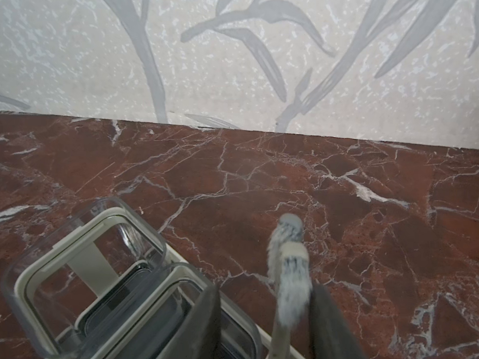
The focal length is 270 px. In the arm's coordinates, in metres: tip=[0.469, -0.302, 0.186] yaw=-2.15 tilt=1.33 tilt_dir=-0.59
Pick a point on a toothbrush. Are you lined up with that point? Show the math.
Toothbrush: at (288, 257)
Where the gripper would land if it went straight down: (264, 299)
Error right in the image ≈ 0.008 m
Error up in the image ≈ 0.005 m
Image right, in the arm's axes = (cos(yaw), sin(yaw)) = (cos(-2.15), sin(-2.15)) = (-0.547, -0.837)
Image up, in the arm's axes = (-sin(yaw), cos(yaw)) = (0.837, -0.547)
Move = error right · image right + error up · image up = 0.008 · (-0.547, -0.837) + 0.005 · (0.837, -0.547) = (0.000, -0.009) m
Target = tip + move = (0.469, -0.302) + (0.000, -0.009) = (0.469, -0.311) m
Distance to move = √(0.000² + (-0.009)²) = 0.009 m
Lined up (within 0.02 m)? 0.009 < 0.02, so yes
